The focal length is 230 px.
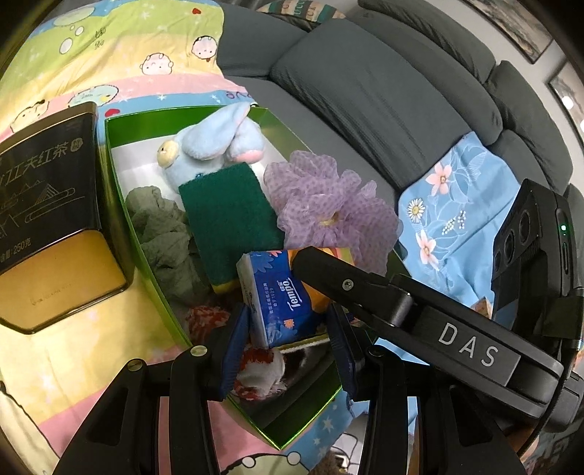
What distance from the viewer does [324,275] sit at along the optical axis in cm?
10.2

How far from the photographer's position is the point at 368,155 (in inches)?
20.37

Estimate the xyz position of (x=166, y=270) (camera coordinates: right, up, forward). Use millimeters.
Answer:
(-79, -13, 130)

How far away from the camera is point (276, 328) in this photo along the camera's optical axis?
0.105 m

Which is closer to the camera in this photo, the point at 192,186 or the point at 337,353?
the point at 337,353

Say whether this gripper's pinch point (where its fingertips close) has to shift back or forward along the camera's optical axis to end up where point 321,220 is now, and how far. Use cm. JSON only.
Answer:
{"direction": "forward", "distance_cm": 2.0}

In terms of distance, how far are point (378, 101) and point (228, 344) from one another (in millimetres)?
621

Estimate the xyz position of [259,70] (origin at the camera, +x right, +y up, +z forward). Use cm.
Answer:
(-9.6, 56.7, 53.8)

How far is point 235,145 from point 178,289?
0.397ft

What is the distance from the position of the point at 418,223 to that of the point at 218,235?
521 millimetres

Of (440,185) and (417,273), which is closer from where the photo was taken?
(417,273)

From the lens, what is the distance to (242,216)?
0.151 metres

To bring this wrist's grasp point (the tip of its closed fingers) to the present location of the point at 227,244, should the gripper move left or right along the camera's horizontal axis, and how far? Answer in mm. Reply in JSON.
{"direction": "left", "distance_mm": 40}

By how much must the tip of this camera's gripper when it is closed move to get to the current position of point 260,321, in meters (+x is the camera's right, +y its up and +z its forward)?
(-0.014, 0.000, -0.025)

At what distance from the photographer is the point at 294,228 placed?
0.137 meters

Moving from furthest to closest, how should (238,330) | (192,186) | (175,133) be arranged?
(175,133) > (192,186) > (238,330)

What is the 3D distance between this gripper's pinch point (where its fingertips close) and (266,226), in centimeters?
5.6

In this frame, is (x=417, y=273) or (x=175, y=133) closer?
(x=175, y=133)

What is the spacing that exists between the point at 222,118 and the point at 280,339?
0.564 feet

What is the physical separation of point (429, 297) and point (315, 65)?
2.247 feet

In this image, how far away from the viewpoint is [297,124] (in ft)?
1.480

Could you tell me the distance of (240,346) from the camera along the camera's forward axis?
0.091m

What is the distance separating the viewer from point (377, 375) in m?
0.064

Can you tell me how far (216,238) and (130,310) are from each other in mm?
91

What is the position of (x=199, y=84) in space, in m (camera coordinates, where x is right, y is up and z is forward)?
(-0.184, 0.339, 0.340)

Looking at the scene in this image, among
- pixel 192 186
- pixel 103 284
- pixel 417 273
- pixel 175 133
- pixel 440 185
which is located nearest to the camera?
pixel 103 284

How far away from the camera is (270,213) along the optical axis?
0.153m
